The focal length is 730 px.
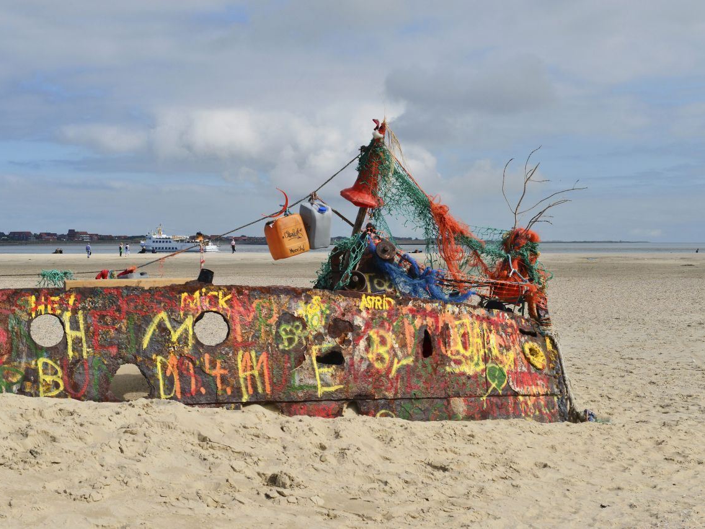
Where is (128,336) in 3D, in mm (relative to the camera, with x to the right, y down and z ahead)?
(-1697, 545, 5511)

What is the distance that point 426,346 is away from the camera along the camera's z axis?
6436mm

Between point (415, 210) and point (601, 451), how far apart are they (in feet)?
9.57

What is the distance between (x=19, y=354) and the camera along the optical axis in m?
5.40

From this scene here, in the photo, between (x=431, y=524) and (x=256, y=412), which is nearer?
(x=431, y=524)

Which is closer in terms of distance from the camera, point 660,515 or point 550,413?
point 660,515

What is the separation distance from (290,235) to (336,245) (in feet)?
1.72

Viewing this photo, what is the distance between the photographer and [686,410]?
8.06m

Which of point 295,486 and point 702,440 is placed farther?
point 702,440

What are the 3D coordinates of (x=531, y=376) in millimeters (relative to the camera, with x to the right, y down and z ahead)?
(1729, 1083, 7008)

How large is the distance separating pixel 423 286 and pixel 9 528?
14.0 ft

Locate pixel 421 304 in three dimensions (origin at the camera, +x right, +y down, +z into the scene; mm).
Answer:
(610, 354, 6382)

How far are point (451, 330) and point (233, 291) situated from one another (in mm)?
2000

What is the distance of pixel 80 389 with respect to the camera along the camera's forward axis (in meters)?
5.47

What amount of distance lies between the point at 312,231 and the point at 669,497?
3657 mm

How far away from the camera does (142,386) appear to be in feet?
21.6

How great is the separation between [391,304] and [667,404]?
4.13m

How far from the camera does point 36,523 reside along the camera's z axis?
375 centimetres

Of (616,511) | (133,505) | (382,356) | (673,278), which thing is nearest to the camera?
(133,505)

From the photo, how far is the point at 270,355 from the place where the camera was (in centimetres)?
579

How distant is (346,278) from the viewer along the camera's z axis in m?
6.91

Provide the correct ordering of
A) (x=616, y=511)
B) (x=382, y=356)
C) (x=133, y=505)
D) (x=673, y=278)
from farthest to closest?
1. (x=673, y=278)
2. (x=382, y=356)
3. (x=616, y=511)
4. (x=133, y=505)

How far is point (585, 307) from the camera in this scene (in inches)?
727
